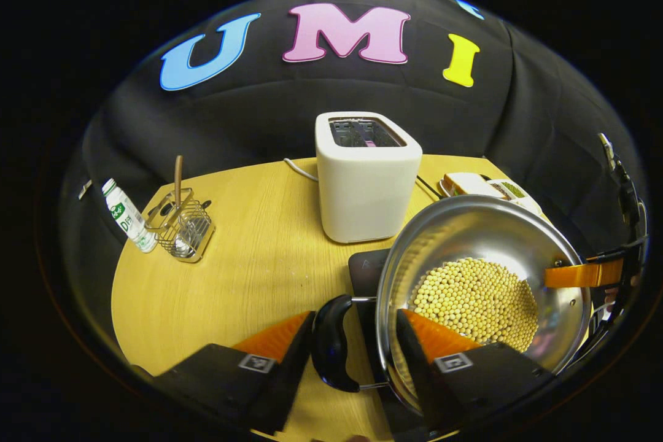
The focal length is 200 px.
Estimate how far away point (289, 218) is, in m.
0.350
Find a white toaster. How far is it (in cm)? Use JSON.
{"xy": [368, 151], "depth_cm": 18.9}
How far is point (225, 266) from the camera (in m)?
0.264
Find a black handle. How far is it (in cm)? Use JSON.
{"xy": [329, 339], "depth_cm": 10.0}
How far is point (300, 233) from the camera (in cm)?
32.6
